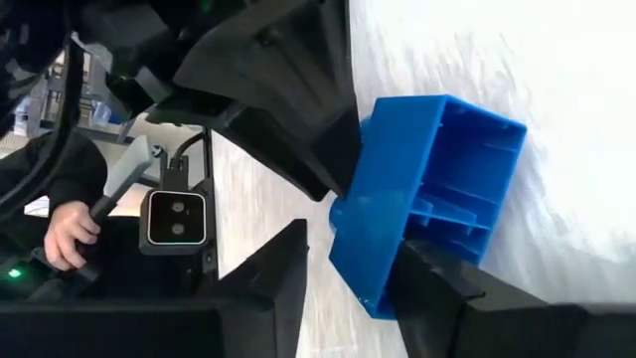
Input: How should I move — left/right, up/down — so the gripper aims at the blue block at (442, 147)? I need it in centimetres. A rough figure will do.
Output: right by 3 and up by 3
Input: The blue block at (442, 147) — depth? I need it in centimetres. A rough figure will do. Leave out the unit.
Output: 11
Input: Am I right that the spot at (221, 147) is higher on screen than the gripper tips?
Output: yes
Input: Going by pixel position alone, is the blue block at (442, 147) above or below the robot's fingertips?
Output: above
